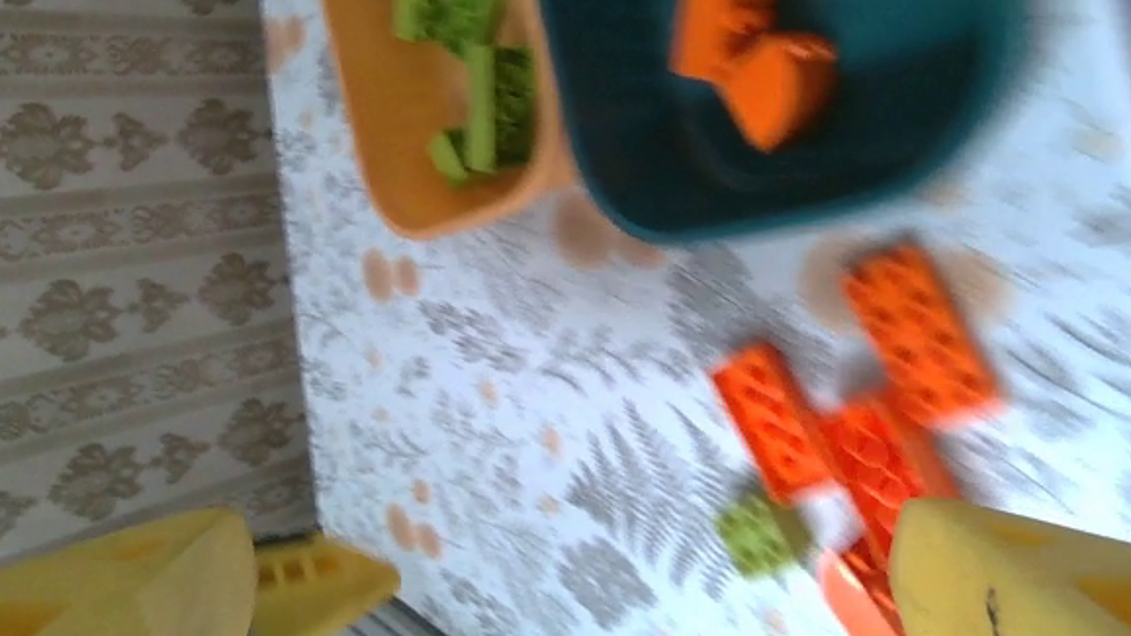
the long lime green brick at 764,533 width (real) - 1.4 in.
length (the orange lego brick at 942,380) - 2.5 in.
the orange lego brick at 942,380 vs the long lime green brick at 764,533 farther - The long lime green brick.
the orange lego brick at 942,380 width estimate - 1.2 in.
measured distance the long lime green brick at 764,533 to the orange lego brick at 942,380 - 4.2 in.
